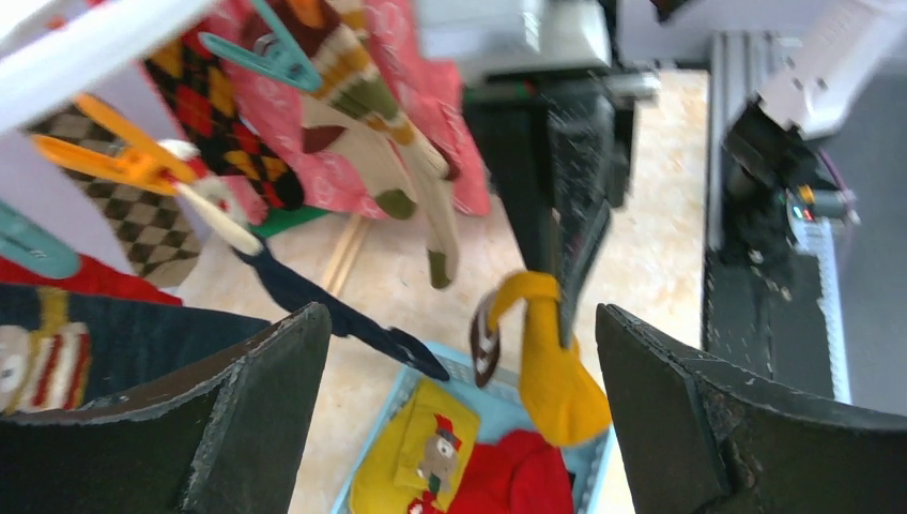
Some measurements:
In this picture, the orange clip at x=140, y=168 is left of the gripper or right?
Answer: left
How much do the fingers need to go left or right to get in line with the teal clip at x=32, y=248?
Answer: 6.7 inches to the left
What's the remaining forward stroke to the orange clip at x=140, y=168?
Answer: 2.8 inches
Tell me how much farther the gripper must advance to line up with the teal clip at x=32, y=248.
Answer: 1.5 inches
